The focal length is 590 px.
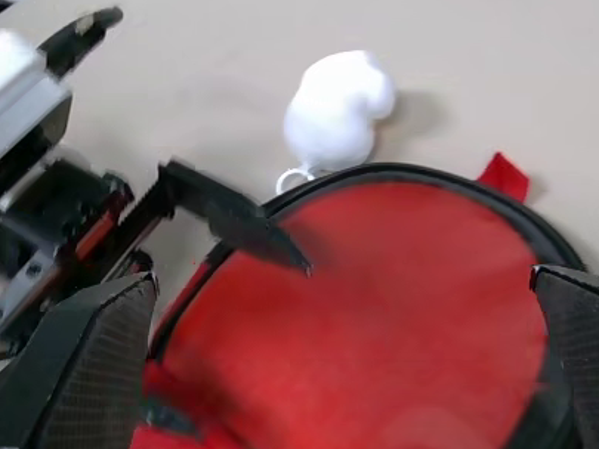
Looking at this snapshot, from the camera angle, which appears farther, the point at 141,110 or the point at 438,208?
the point at 141,110

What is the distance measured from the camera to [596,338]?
3.37 inches

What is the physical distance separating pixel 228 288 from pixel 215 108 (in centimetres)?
14.8

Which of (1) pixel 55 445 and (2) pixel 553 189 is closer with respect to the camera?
(1) pixel 55 445

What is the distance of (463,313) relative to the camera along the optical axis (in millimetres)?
229

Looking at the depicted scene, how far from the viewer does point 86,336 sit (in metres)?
0.072

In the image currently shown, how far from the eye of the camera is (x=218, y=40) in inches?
16.58

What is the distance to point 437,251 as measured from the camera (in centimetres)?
24.9

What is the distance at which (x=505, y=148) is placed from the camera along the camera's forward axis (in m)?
0.289

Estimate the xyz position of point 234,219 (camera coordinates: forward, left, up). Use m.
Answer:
(0.233, 0.026, 0.002)

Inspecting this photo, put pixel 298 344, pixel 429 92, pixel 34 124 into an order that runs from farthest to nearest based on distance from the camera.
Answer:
1. pixel 429 92
2. pixel 298 344
3. pixel 34 124

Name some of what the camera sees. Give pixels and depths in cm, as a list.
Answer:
- small white fluffy ball (337, 108): 29.9 cm

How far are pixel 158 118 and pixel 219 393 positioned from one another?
0.210m

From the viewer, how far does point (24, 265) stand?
21.8 cm

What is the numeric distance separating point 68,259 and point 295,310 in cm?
9.5

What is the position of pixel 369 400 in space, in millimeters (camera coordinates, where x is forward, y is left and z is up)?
(220, -26, -67)

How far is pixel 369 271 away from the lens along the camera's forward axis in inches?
9.98

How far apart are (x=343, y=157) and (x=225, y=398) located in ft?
0.453
